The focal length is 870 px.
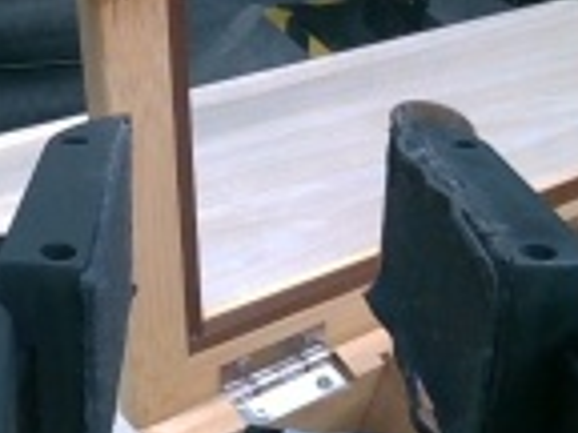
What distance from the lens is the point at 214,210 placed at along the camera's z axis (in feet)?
0.784

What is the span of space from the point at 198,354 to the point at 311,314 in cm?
4.0

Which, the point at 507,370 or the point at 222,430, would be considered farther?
the point at 222,430

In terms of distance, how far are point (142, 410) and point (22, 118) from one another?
129.3cm

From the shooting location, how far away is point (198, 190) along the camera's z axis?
233mm

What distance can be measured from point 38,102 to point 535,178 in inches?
50.90

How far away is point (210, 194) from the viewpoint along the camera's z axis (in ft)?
0.775

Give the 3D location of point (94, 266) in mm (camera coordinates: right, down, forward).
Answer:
(-17, 4, 77)

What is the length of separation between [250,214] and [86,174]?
0.520 feet

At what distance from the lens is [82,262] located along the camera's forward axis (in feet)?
0.246

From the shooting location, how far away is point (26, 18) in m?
1.679

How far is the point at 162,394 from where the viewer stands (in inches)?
9.45

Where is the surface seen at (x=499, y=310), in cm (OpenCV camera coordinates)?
(1.8, 0.8, 8.1)

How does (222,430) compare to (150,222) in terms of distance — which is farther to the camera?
(222,430)

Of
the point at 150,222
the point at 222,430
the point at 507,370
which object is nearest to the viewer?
the point at 507,370

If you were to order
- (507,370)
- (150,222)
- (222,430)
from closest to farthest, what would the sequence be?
(507,370), (150,222), (222,430)

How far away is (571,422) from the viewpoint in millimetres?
81

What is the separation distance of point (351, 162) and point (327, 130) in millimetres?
15

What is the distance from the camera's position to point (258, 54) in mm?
229

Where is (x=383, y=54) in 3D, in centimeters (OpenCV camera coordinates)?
(2.7, -4.8, 25.9)

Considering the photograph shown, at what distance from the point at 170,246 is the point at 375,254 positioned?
0.261 feet

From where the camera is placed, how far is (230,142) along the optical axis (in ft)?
0.767
